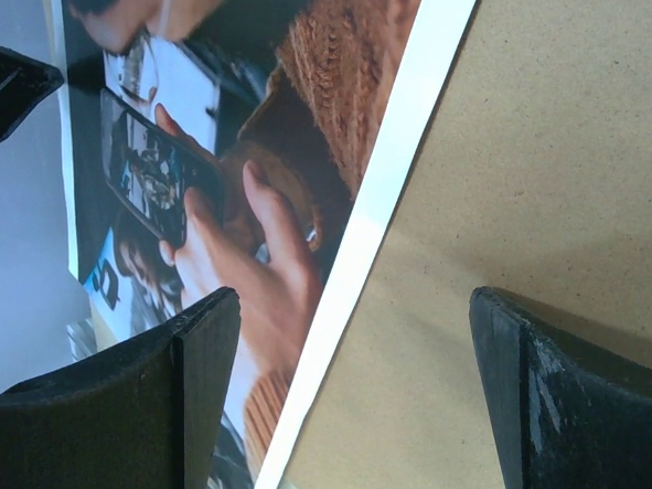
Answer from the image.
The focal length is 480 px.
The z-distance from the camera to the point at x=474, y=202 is 6 inches.
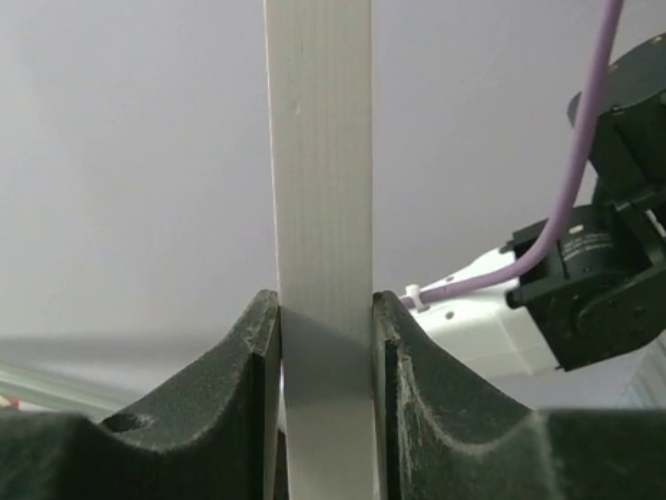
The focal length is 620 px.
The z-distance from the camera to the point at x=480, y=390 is 3 inches.
